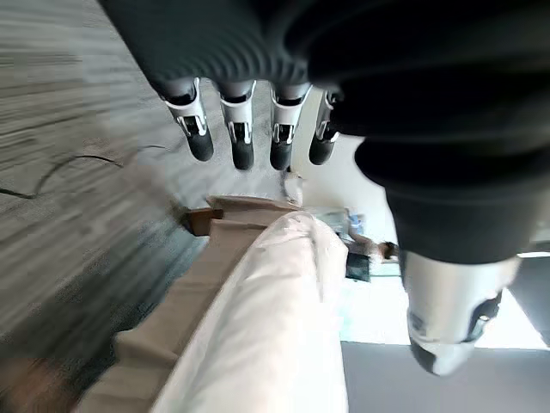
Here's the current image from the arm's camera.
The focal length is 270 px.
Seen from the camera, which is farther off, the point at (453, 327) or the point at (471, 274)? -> the point at (453, 327)
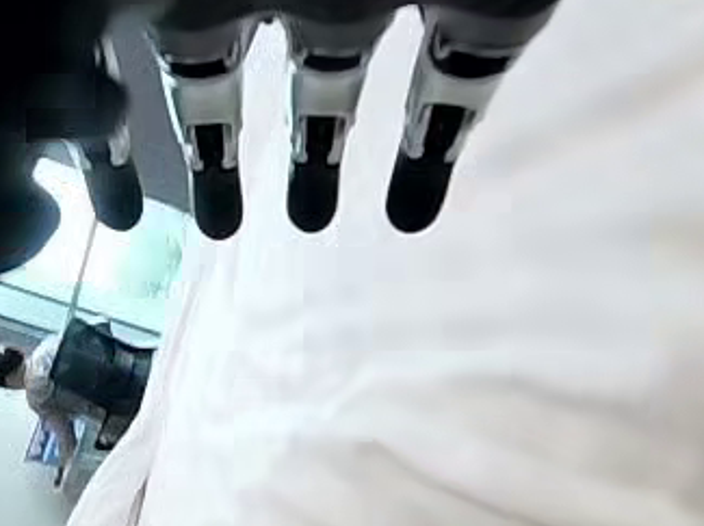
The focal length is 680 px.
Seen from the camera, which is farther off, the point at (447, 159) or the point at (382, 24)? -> the point at (447, 159)
